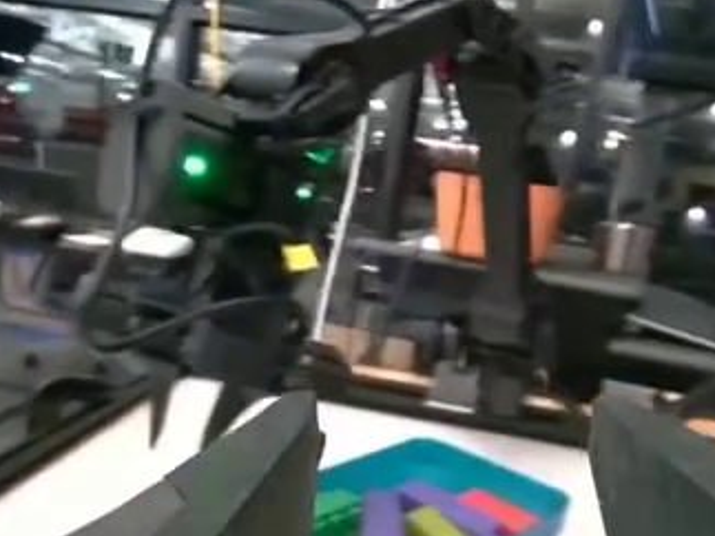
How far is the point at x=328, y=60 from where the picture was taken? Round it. 44 centimetres
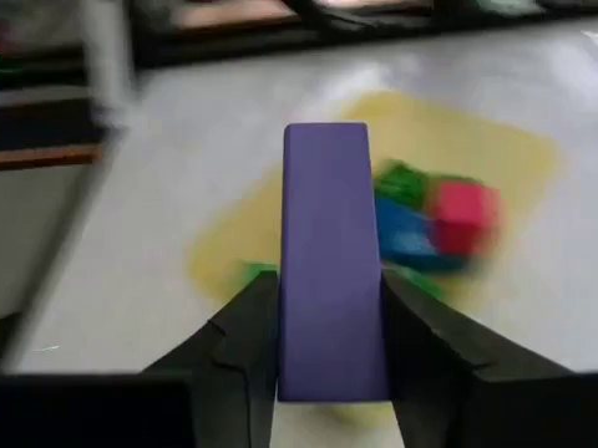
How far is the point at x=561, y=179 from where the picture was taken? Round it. 30 centimetres
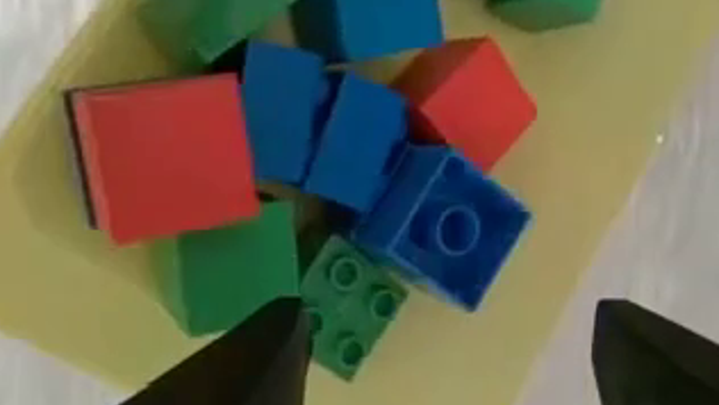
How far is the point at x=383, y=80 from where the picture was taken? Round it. 22 centimetres
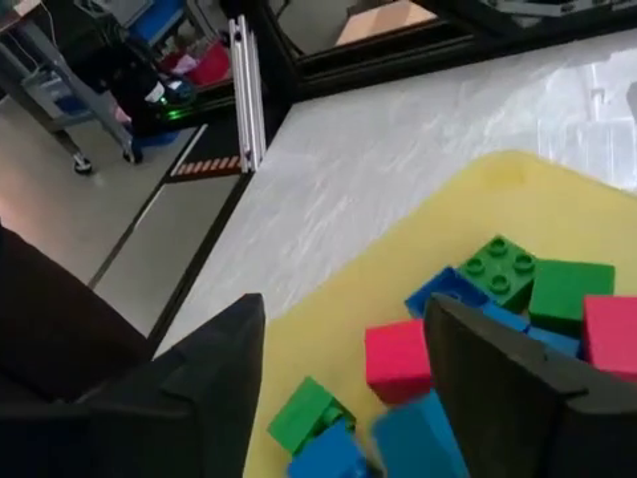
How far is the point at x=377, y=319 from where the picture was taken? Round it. 26 centimetres
